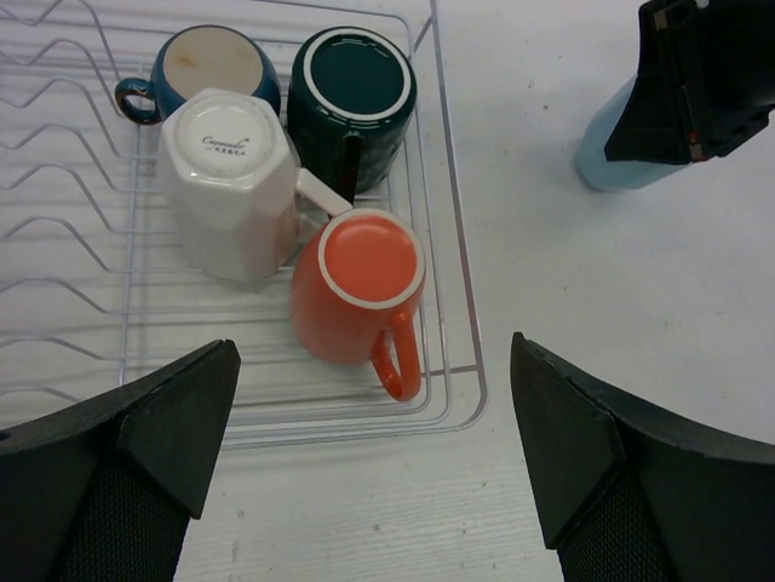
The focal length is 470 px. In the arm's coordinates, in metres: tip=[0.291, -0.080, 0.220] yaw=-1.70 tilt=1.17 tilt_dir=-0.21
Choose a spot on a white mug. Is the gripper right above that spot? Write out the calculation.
White mug: at (230, 176)
Spot straight below the gripper: (327, 418)
Gap right in the picture: about -0.060 m
Gap up in the picture: about 0.104 m
Picture right, in the arm's axes = (cos(yaw), sin(yaw)) = (cos(-1.70), sin(-1.70)) = (-0.129, -0.992)
Picture up, in the arm's axes = (-sin(yaw), cos(yaw)) = (0.992, -0.129)
Move = gap right * picture right + gap up * picture up = -0.060 * (-0.129, -0.992) + 0.104 * (0.992, -0.129) = (0.111, 0.046) m
New position = tip + move = (0.291, -0.080) + (0.111, 0.046) = (0.402, -0.034) m
Distance to move = sqrt(0.111^2 + 0.046^2) = 0.120 m
Lined up (within 0.02 m)? 0.120 >= 0.02, so no
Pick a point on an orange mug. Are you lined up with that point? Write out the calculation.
Orange mug: at (359, 278)
Spot straight below the gripper: (327, 418)
Gap right in the picture: about 0.005 m
Gap up in the picture: about 0.059 m
Picture right, in the arm's axes = (cos(yaw), sin(yaw)) = (cos(-1.70), sin(-1.70)) = (-0.129, -0.992)
Picture up, in the arm's axes = (-sin(yaw), cos(yaw)) = (0.992, -0.129)
Move = gap right * picture right + gap up * picture up = 0.005 * (-0.129, -0.992) + 0.059 * (0.992, -0.129) = (0.058, -0.013) m
New position = tip + move = (0.291, -0.080) + (0.058, -0.013) = (0.349, -0.093) m
Distance to move = sqrt(0.058^2 + (-0.013)^2) = 0.059 m
Lined up (within 0.02 m)? 0.059 >= 0.02, so no
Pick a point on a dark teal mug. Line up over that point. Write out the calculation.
Dark teal mug: at (208, 55)
Spot straight below the gripper: (327, 418)
Gap right in the picture: about -0.091 m
Gap up in the picture: about 0.218 m
Picture right, in the arm's axes = (cos(yaw), sin(yaw)) = (cos(-1.70), sin(-1.70)) = (-0.129, -0.992)
Picture up, in the arm's axes = (-sin(yaw), cos(yaw)) = (0.992, -0.129)
Move = gap right * picture right + gap up * picture up = -0.091 * (-0.129, -0.992) + 0.218 * (0.992, -0.129) = (0.228, 0.062) m
New position = tip + move = (0.291, -0.080) + (0.228, 0.062) = (0.519, -0.018) m
Distance to move = sqrt(0.228^2 + 0.062^2) = 0.236 m
Lined up before the move (within 0.02 m)? 0.236 >= 0.02, so no
